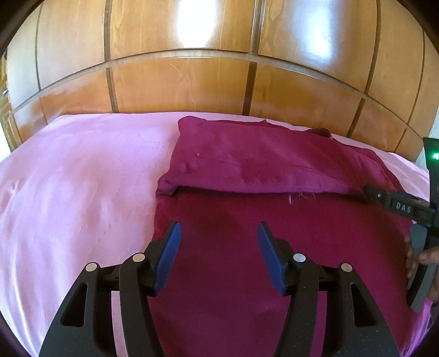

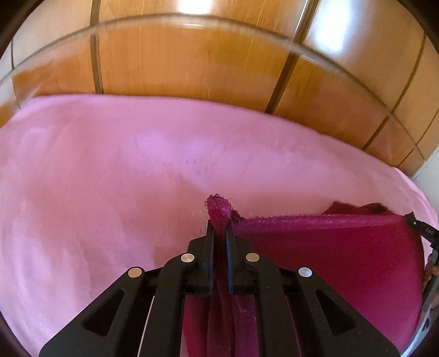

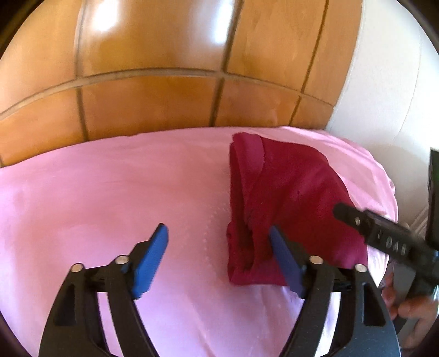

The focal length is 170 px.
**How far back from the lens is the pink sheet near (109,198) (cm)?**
21.9

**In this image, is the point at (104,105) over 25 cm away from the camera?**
Yes.

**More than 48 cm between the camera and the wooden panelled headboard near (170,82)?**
No.

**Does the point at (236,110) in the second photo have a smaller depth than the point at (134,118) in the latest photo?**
Yes.

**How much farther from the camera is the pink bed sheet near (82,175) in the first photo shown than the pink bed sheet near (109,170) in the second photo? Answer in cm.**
3.9

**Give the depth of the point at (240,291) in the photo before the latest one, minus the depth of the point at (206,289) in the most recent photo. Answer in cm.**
-8.5

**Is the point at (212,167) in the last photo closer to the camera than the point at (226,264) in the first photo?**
No.

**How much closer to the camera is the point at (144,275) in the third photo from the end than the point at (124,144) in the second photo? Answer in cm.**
11.8

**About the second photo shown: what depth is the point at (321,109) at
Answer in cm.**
31.6

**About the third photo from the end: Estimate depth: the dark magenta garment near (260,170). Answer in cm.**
17.2

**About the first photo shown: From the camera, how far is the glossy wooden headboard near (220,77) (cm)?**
35.1

